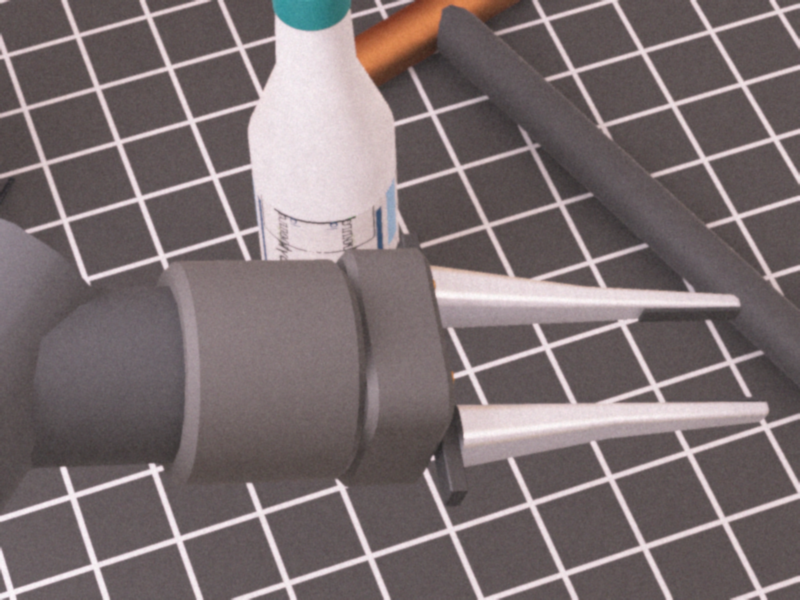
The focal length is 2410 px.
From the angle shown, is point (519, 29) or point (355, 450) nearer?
point (355, 450)

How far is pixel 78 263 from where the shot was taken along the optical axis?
1.12m

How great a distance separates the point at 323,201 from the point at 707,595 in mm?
232

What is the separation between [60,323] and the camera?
2.394 feet

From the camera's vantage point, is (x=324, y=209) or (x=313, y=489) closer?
(x=324, y=209)

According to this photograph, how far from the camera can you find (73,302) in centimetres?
73.4

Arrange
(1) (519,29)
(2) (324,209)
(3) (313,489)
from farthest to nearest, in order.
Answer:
(1) (519,29) → (3) (313,489) → (2) (324,209)

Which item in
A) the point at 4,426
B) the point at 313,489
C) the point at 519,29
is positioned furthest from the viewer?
the point at 519,29

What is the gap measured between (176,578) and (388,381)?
307 mm

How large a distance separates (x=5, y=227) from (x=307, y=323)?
9.6 cm

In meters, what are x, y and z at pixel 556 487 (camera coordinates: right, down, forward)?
(0.068, 0.081, 1.045)

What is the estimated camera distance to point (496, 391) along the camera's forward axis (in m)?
1.07

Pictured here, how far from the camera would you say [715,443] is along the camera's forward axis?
1056mm

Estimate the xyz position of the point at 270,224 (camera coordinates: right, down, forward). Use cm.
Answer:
(-5.4, -3.2, 100.6)

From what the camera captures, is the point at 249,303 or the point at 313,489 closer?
the point at 249,303

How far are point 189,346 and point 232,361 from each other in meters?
0.01

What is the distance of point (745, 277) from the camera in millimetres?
1077

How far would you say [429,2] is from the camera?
1177 mm

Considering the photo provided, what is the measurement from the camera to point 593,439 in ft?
2.59

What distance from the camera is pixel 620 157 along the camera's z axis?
3.673 feet

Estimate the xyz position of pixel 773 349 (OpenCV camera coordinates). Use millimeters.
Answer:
(165, 22, 1064)

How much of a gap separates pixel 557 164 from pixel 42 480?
0.29 meters

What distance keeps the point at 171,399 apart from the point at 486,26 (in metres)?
0.48
